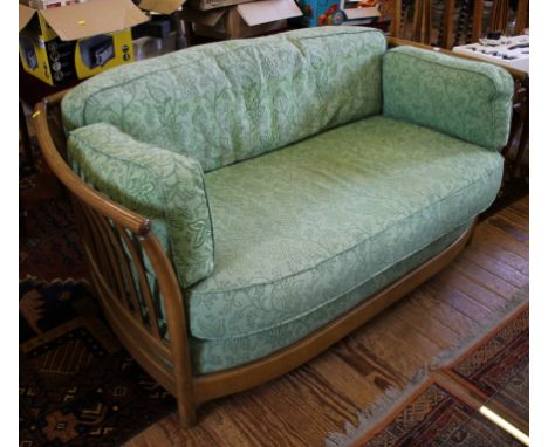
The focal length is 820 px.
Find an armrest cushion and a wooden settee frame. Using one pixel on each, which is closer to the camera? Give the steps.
Armrest cushion: pixel (151, 192), depth ~ 201.9 cm
Wooden settee frame: pixel (132, 277), depth ~ 222.2 cm
Depths: 201.9 < 222.2
Answer: armrest cushion
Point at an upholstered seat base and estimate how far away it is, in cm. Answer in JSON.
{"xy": [327, 231], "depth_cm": 231.5}
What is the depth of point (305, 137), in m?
2.860
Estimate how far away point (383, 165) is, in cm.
265.1
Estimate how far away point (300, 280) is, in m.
2.181
